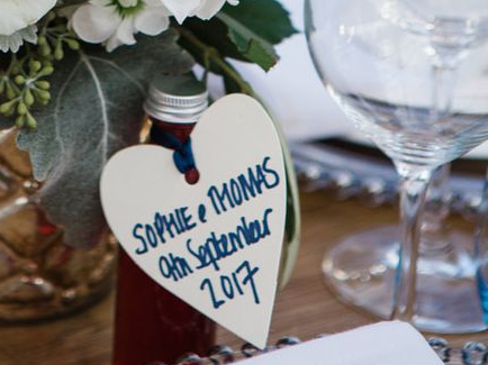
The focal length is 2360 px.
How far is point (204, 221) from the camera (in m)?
0.90
